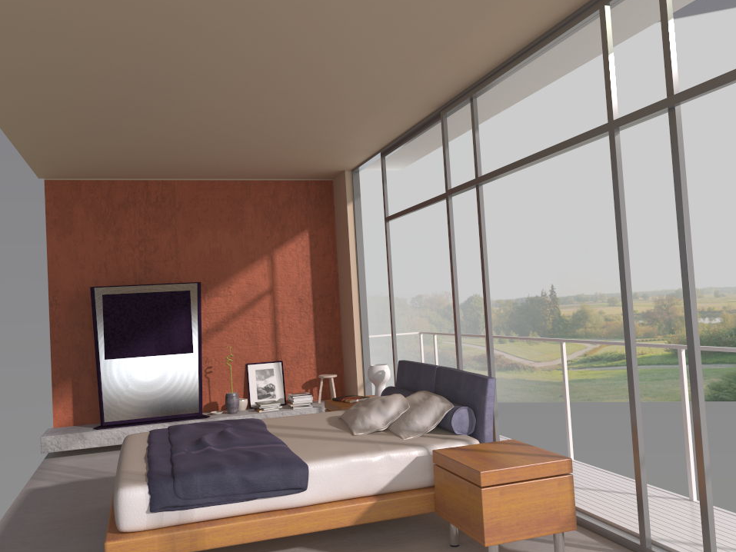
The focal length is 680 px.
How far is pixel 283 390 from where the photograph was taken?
8.60m

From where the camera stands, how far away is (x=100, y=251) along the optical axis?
8097mm

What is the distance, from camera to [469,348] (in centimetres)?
2504

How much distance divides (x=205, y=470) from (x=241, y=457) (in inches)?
10.9

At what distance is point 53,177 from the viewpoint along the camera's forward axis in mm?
7905

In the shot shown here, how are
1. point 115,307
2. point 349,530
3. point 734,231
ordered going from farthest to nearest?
point 734,231
point 115,307
point 349,530

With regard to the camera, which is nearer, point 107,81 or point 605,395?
point 107,81

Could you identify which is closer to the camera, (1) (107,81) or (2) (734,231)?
(1) (107,81)

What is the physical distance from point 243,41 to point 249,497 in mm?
2748

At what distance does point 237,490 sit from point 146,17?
271 centimetres

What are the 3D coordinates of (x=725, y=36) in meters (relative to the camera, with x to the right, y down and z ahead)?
(11.63, -7.79, 22.13)

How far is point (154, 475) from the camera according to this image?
3.84m

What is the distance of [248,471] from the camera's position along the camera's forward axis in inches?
153

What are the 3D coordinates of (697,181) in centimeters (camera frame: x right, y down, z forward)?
(1083, -309, 2237)

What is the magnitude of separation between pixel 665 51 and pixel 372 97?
8.46 ft

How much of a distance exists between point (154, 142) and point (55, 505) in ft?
11.0

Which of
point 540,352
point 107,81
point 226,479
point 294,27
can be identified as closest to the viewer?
point 226,479

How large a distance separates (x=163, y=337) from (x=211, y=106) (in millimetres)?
3289

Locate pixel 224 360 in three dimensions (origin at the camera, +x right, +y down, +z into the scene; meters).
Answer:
(-1.78, 1.05, 8.47)

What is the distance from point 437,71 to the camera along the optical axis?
5.04 metres

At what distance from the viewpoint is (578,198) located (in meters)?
23.7

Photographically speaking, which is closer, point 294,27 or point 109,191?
point 294,27

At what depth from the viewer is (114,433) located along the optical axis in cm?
749
